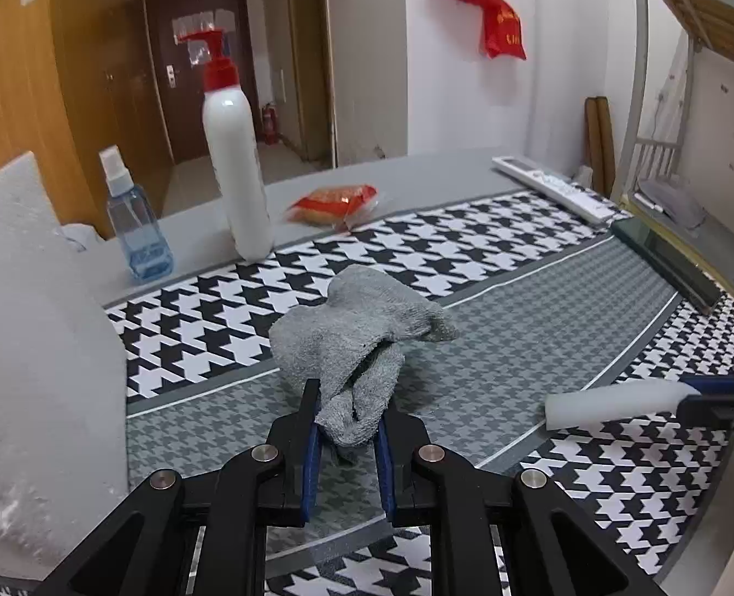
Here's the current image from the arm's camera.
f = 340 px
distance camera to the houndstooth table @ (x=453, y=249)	0.284 m
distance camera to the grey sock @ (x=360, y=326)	0.126 m
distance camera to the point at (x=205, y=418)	0.167 m
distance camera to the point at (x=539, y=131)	1.502 m
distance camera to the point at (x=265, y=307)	0.235 m
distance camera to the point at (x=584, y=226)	0.327 m
